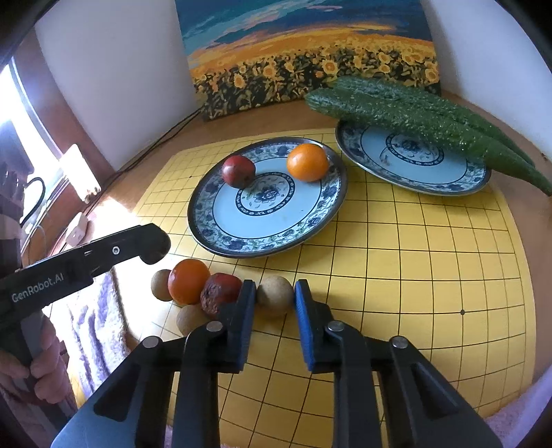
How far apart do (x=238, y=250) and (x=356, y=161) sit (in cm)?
12.3

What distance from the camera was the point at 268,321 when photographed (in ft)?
0.423

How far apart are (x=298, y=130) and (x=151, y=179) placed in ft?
0.846

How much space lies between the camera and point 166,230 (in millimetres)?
212

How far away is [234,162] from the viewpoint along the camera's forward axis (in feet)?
0.619

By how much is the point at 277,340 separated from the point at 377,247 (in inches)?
3.64

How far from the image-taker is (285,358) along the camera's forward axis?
112 mm

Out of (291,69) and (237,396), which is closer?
(237,396)

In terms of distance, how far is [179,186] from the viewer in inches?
10.11

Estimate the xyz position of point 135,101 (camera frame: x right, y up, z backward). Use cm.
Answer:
(-35.2, 32.6, -36.6)

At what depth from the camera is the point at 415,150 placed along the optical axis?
0.175 m

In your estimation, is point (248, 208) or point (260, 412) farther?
point (248, 208)

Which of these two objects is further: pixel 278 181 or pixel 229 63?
pixel 229 63

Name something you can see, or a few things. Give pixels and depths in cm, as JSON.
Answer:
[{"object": "yellow grid board", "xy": [397, 248], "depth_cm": 13.2}, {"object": "sunflower painting", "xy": [311, 59], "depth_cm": 28.4}, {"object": "blue-and-white patterned plate", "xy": [214, 234], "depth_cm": 17.6}, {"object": "round tan-brown fruit", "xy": [275, 295], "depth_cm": 11.7}, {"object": "red fruit", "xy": [239, 171], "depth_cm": 18.8}, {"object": "orange fruit", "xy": [307, 162], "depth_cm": 16.8}]

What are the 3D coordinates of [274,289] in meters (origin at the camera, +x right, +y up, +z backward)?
(-0.001, -0.033, -0.118)

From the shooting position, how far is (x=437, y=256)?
0.118 metres

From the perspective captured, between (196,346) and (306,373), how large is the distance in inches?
2.86

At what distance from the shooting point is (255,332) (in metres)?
0.126
